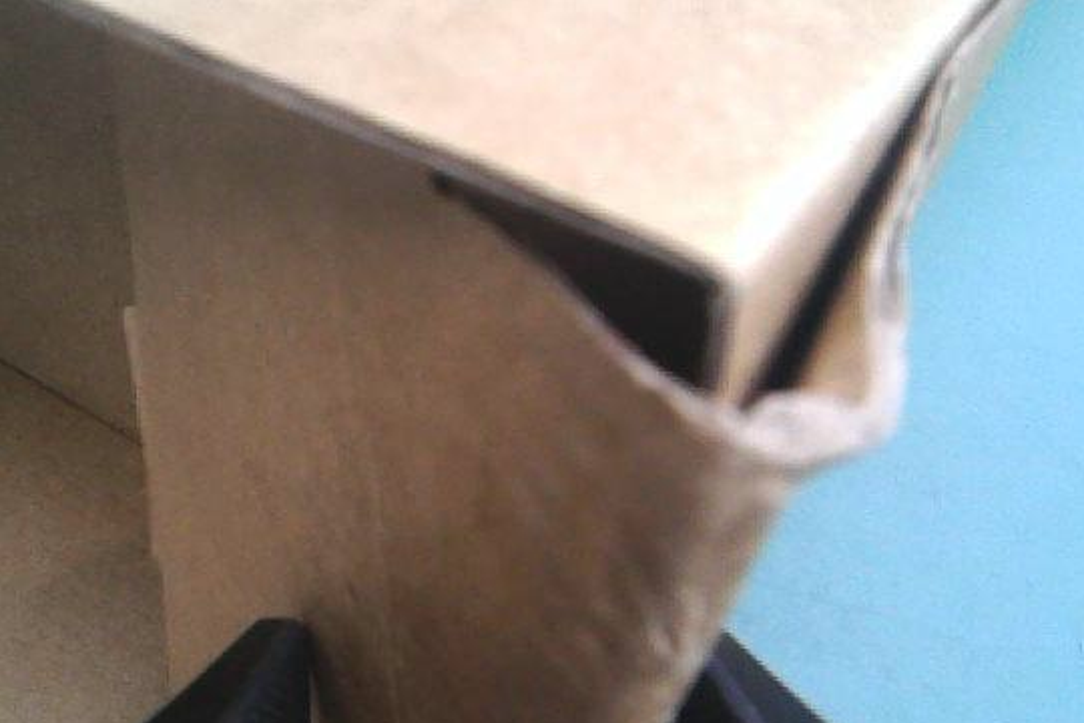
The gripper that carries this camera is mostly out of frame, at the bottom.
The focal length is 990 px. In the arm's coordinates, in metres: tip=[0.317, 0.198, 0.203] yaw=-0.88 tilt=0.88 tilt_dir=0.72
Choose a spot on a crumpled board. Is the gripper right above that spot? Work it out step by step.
Crumpled board: at (480, 597)
Going straight down, the gripper lands at: (488, 692)
Error right in the picture ≈ 0.000 m
Error up in the picture ≈ 0.000 m
Picture right, in the arm's axes = (cos(yaw), sin(yaw)) = (cos(-0.88), sin(-0.88)) = (0.637, -0.771)
Picture up, in the arm's axes = (-sin(yaw), cos(yaw)) = (0.771, 0.637)
Move = error right × picture right + error up × picture up = 0.000 × (0.637, -0.771) + 0.000 × (0.771, 0.637) = (0.000, 0.000) m
Goal = tip + move = (0.317, 0.198) + (0.000, 0.000) = (0.317, 0.198) m
Distance to move = √(0.000² + 0.000²) = 0.000 m
Lined up (within 0.02 m)? 0.000 < 0.02, so yes
